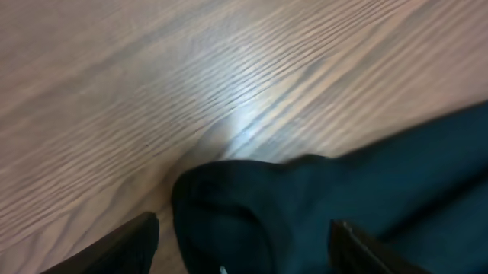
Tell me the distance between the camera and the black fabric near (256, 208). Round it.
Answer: 19 cm
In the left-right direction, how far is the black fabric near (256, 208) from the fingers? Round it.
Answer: Right: 1 cm
